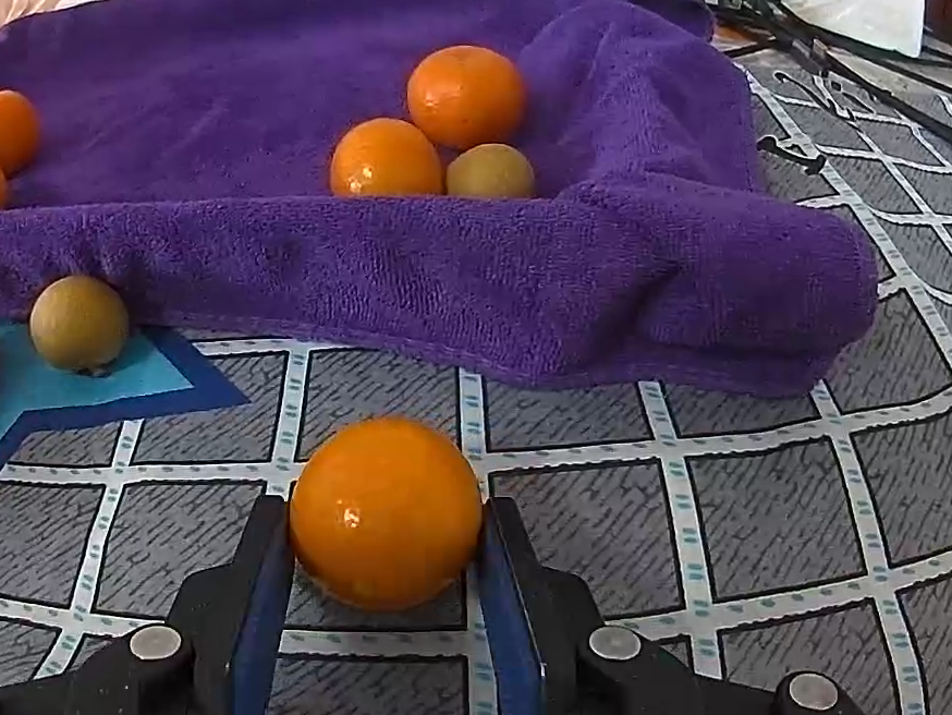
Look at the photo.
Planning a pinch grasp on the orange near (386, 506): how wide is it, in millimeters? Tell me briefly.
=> Edge to edge, the orange near (386, 506) spans 33 millimeters.
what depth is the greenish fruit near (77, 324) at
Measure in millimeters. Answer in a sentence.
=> In this image, the depth of the greenish fruit near (77, 324) is roughly 164 millimeters.
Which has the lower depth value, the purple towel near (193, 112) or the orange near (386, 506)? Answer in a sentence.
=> Of the orange near (386, 506) and the purple towel near (193, 112), the one nearer the lens is the orange.
